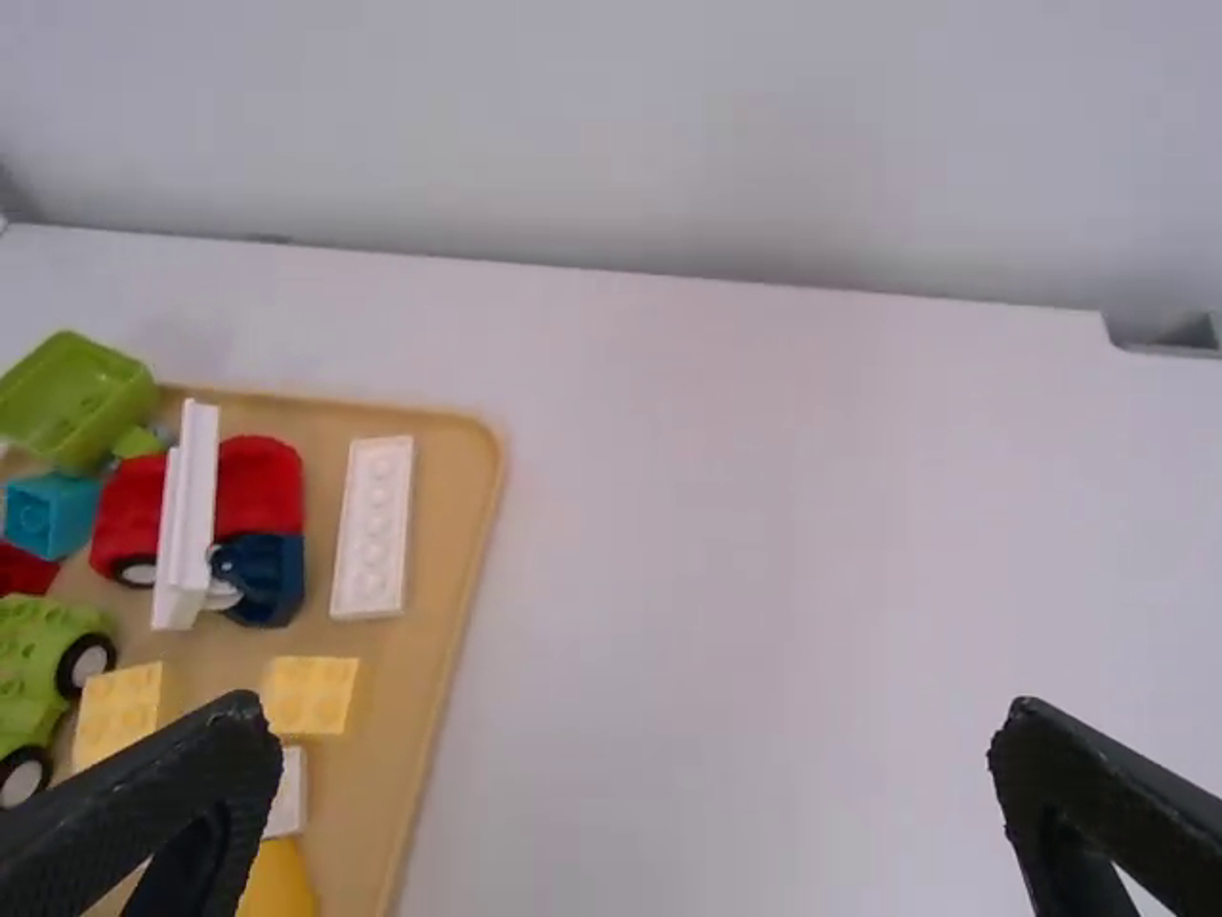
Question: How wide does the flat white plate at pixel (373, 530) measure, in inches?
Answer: 1.4 inches

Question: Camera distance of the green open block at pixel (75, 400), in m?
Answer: 0.385 metres

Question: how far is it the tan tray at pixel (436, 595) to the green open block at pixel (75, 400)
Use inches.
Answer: 8.8 inches

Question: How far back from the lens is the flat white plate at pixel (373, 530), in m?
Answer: 0.360 metres

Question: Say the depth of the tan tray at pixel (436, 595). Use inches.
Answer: 13.8 inches

